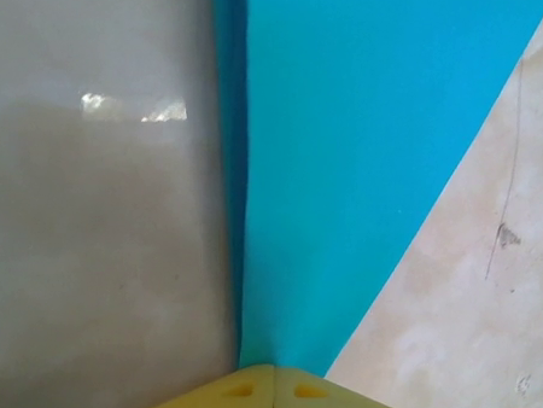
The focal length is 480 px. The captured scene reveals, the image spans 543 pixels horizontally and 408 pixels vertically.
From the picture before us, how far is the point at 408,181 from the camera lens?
10.2 centimetres

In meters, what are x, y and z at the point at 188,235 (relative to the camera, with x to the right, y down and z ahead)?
(-0.014, 0.005, 0.080)

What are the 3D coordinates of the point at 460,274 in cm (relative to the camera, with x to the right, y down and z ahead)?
(4.8, 1.8, 12.1)

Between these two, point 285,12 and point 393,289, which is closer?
point 285,12

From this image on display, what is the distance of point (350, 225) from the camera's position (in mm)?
95

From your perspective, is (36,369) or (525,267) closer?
(36,369)

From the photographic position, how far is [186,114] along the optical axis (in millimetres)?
76

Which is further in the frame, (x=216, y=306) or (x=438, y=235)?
(x=438, y=235)

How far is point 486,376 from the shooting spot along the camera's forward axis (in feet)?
0.45

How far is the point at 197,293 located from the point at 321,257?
0.03 meters

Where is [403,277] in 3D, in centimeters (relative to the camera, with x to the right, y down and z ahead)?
(3.1, 1.7, 11.0)

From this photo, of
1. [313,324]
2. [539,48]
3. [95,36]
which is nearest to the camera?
[95,36]

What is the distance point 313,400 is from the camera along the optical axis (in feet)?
0.25

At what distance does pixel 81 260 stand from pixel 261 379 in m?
0.04

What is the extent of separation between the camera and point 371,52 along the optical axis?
3.52 inches

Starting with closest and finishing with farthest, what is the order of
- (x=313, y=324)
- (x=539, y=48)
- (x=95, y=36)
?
(x=95, y=36), (x=313, y=324), (x=539, y=48)

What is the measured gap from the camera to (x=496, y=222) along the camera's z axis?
0.12 m

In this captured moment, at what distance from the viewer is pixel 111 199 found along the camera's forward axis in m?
0.07

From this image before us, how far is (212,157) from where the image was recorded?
0.08m

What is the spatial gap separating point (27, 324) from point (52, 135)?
28 mm

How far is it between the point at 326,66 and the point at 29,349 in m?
0.07

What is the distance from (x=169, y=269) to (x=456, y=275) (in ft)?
0.25

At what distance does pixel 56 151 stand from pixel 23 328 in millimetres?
27
